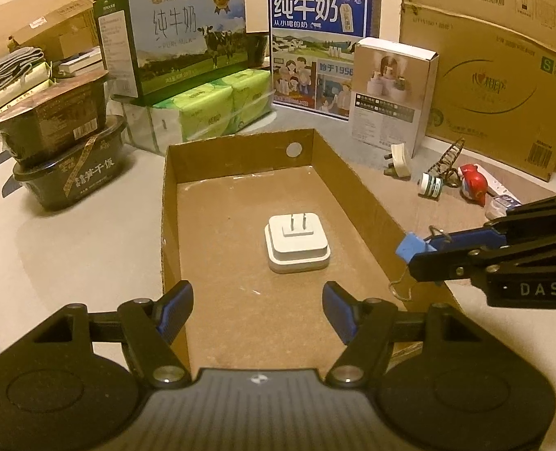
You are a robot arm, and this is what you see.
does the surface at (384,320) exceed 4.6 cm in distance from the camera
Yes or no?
Yes

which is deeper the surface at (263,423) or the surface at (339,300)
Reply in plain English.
Farther: the surface at (339,300)

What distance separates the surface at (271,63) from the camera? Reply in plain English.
The depth is 61.6 cm.

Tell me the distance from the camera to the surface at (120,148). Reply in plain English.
Maybe 44.1 cm.

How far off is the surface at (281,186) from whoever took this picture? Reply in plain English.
About 42.3 cm from the camera.

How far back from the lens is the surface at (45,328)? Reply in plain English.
Maybe 6.7 cm.

